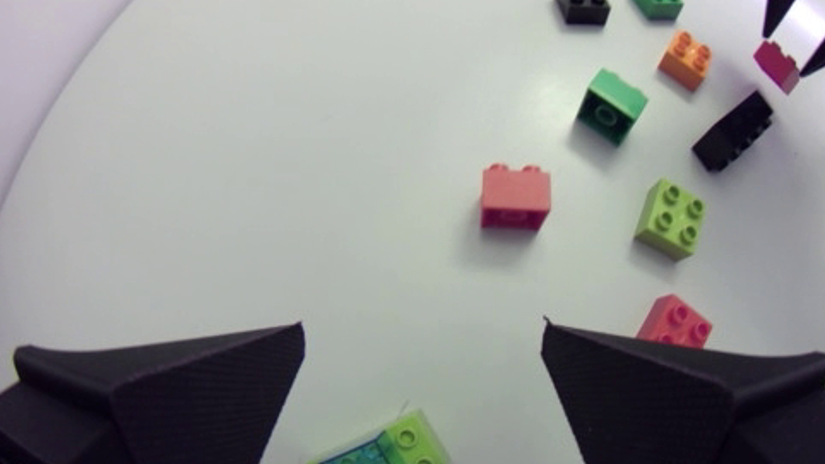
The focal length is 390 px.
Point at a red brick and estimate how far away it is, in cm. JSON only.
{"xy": [519, 196], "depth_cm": 16.9}
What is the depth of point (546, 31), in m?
0.23
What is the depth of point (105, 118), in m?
0.28
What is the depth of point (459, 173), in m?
0.21
